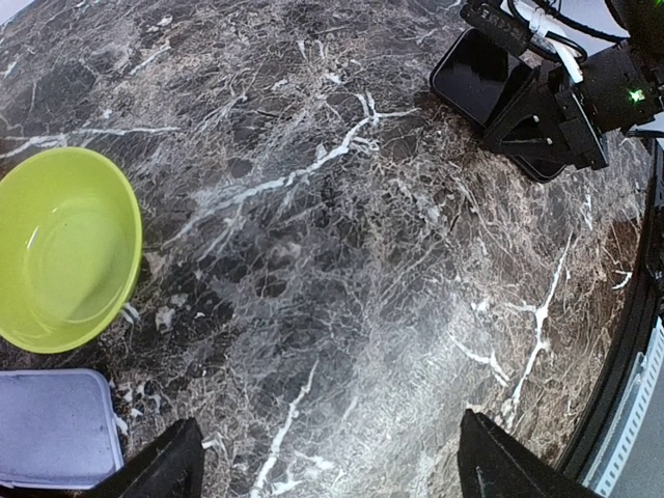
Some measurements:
- Quick one: the phone relative to the gripper fingertips, in metres, axes x forward, y right, z up?
= (0.176, 0.135, 0.207)
